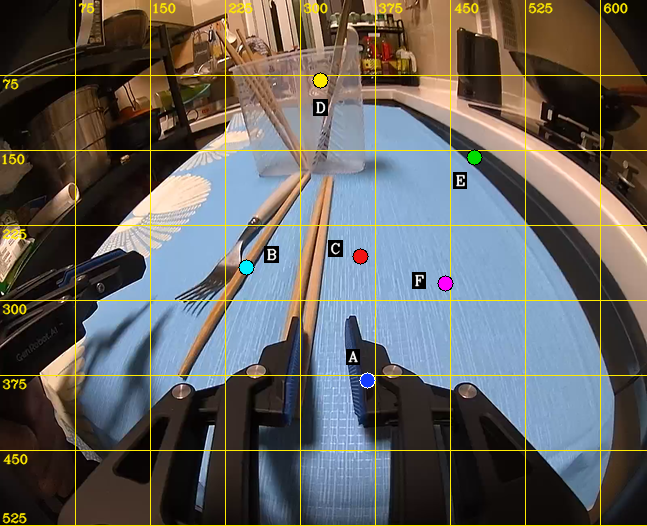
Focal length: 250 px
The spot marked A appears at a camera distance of 78 millimetres.
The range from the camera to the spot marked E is 305 millimetres.
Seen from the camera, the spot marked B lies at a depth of 170 millimetres.
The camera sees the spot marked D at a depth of 213 millimetres.
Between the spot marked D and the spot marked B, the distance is 211 millimetres.
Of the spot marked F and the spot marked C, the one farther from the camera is the spot marked C.
